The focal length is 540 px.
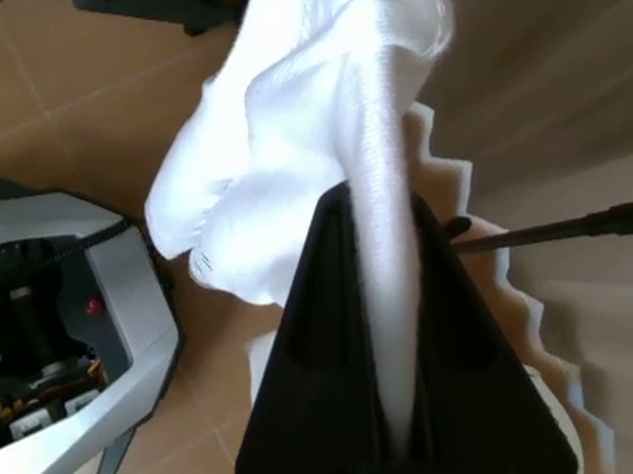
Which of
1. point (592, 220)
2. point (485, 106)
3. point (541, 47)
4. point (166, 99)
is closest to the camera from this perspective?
point (592, 220)

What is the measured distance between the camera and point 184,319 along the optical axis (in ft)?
3.952

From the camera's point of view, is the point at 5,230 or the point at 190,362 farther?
the point at 190,362

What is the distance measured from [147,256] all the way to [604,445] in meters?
1.176

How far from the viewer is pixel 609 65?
2.450ft

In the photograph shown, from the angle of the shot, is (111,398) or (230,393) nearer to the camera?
(111,398)

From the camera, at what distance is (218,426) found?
119.7 centimetres

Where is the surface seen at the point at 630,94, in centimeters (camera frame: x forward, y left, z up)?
(75.2, -45.9, 20.7)

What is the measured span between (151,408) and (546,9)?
37.35 inches

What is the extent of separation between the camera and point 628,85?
754mm

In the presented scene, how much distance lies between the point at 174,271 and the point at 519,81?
0.812m

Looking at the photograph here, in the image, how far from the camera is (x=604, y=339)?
1067 mm

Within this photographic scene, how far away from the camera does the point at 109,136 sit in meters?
1.209

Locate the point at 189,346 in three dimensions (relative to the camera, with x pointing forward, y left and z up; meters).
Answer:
(1.201, 0.281, -0.242)

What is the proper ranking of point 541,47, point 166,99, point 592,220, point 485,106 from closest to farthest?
point 592,220 < point 541,47 < point 485,106 < point 166,99

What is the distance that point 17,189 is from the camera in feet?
3.165

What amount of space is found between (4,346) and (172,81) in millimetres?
665

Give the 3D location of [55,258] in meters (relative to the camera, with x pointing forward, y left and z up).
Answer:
(0.959, 0.463, -0.038)

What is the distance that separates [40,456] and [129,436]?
142 millimetres

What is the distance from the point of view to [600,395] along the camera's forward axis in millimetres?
1203

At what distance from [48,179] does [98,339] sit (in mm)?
426

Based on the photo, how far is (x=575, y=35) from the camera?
720 millimetres

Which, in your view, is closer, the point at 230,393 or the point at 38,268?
the point at 38,268
